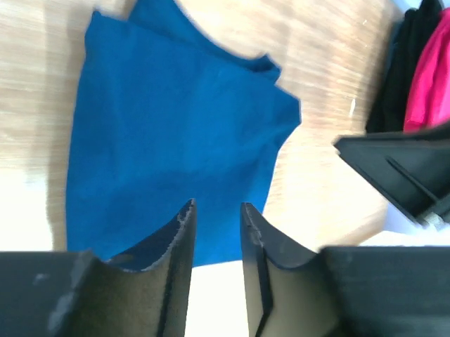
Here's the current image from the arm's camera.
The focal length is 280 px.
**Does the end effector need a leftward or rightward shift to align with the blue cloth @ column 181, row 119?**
left

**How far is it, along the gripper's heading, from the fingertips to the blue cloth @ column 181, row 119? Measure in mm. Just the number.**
101

